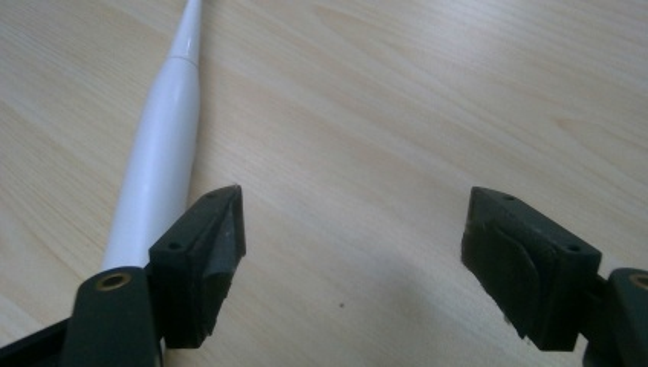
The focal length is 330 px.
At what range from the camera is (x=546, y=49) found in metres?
0.186

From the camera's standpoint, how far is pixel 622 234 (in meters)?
0.146

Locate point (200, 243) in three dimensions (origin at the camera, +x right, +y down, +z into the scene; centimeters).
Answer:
(-2.5, 1.2, 6.8)

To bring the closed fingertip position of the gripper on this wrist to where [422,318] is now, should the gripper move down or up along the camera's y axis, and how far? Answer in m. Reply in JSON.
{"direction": "down", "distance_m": 0.049}

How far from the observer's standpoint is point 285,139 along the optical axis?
0.550 ft

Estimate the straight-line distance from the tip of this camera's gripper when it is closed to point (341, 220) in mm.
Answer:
40

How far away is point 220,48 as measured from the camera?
0.190 meters

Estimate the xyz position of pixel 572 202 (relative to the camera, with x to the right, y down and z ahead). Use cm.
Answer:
(11.5, 0.9, 15.2)

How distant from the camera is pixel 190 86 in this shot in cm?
16.0

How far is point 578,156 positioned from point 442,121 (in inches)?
2.63

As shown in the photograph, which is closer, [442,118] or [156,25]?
[442,118]

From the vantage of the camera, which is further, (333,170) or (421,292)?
(333,170)

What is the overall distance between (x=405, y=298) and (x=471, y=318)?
27 mm

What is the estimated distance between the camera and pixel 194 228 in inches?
2.82

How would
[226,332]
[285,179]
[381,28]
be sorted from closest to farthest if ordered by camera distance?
[226,332]
[285,179]
[381,28]

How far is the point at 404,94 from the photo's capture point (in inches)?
6.95

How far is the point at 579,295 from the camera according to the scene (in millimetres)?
65

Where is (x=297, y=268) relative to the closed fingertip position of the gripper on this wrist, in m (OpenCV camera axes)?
(-0.020, 0.030, 0.031)

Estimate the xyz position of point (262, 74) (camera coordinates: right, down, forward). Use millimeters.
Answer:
(-34, -60, 183)

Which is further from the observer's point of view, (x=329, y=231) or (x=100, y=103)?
(x=100, y=103)

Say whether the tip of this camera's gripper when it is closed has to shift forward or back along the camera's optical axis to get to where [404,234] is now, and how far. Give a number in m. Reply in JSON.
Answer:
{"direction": "forward", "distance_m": 0.036}

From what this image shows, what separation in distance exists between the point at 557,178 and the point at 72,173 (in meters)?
0.235

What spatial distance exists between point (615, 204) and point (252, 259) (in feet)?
0.547

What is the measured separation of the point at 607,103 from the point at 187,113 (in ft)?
0.697

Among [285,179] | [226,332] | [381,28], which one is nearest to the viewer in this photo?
[226,332]

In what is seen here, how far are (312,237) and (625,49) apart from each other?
0.667 feet

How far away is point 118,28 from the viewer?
19.7cm
